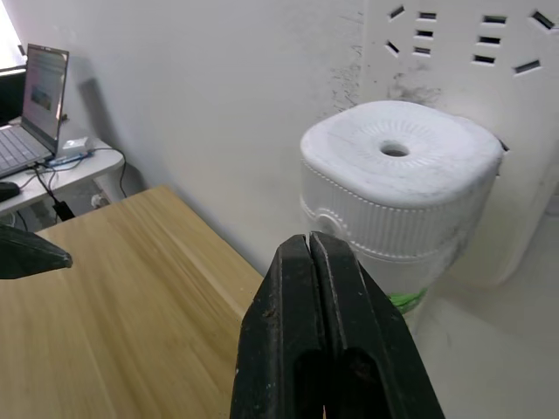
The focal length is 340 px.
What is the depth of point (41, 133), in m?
0.877
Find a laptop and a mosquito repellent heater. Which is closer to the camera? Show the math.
Laptop: at (31, 108), depth ≈ 89.9 cm
Mosquito repellent heater: at (397, 179), depth ≈ 10.0 cm
Comparison: 10.0 < 89.9
Answer: mosquito repellent heater
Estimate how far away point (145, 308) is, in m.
0.410
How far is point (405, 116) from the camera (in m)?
0.123
